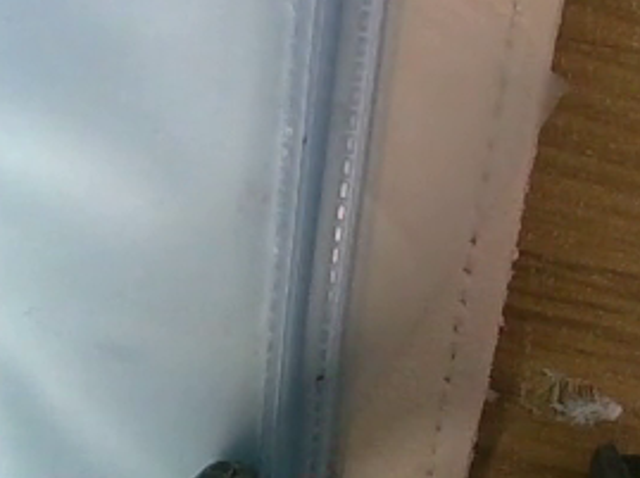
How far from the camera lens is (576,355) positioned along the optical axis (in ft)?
0.297

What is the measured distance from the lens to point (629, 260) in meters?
0.086

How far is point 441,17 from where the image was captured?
0.078 meters

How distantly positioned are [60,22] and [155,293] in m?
0.026

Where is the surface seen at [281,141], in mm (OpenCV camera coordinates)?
(-3, -9, 83)

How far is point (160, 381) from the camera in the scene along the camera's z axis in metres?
0.094

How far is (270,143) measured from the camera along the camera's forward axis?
84 mm

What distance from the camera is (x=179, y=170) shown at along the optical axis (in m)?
0.086

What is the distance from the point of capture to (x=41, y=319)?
94 millimetres

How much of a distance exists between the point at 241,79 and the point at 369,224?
17mm

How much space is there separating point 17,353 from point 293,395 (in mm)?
28

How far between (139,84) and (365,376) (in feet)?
0.114

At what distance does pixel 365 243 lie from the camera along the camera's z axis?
86mm

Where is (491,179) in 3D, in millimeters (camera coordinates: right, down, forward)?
(15, -5, 82)

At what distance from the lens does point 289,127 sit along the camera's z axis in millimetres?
83

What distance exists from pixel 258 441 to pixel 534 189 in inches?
1.46

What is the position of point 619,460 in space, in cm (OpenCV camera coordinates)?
(2.9, 2.2, 8.9)

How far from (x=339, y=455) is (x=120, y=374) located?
2.3cm
